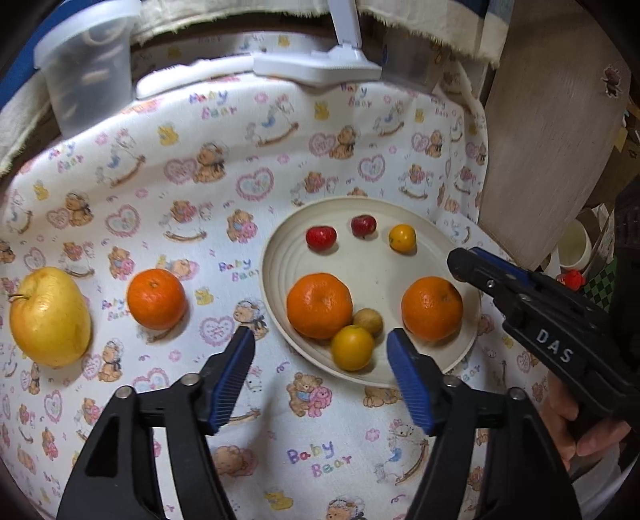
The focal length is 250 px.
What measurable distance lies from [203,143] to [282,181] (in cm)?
8.7

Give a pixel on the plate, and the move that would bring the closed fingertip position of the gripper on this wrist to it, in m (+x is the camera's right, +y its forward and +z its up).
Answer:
(280,256), offset (-0.033, 0.086, 0.044)

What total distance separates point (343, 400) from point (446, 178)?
0.305 m

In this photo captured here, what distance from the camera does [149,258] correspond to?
199 mm

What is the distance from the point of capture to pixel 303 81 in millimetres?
160

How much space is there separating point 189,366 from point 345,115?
0.842 feet

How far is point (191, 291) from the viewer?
0.643ft

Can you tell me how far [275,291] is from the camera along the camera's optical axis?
0.192 metres

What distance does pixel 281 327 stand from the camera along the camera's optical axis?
0.156 m

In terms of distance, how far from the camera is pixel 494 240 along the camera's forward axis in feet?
1.050

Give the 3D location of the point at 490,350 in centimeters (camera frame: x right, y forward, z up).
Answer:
(17.4, 19.4, -8.4)

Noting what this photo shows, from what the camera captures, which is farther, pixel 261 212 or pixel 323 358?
pixel 261 212

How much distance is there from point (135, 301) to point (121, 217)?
0.284ft

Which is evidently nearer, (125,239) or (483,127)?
(125,239)

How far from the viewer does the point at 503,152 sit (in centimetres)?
25.3

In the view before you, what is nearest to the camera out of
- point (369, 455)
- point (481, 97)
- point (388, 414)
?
point (369, 455)

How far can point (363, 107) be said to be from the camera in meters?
0.204

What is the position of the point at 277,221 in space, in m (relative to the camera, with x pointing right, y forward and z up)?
(-0.043, 0.248, 0.047)
